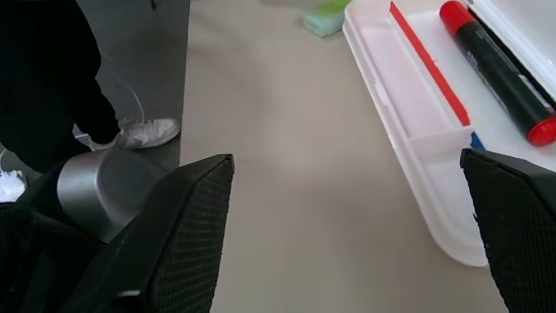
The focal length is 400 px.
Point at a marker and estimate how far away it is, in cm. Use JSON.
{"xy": [533, 114], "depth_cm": 20.1}
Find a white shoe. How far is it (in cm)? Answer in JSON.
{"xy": [137, 134], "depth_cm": 114.2}
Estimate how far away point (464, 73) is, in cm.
24.8
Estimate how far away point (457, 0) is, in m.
0.283
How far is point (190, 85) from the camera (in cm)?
27.1
